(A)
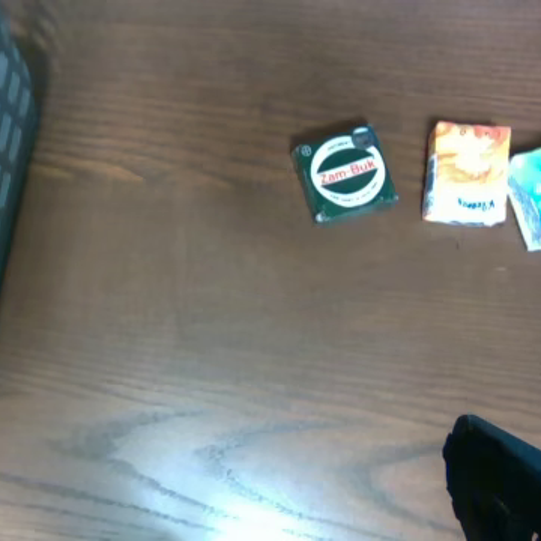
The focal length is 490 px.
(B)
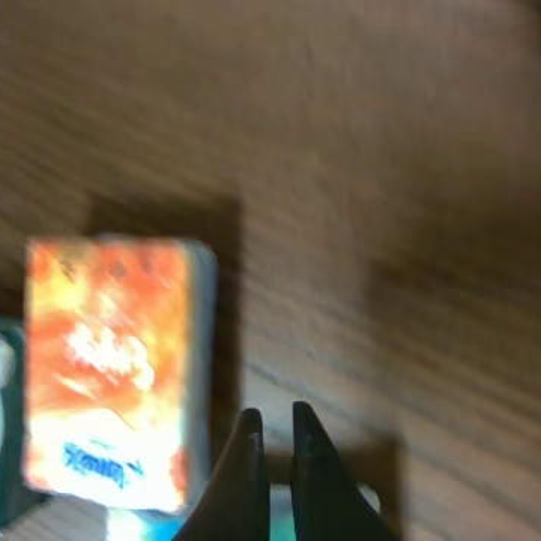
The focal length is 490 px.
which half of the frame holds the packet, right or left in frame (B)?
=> left
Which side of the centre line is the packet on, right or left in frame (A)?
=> right
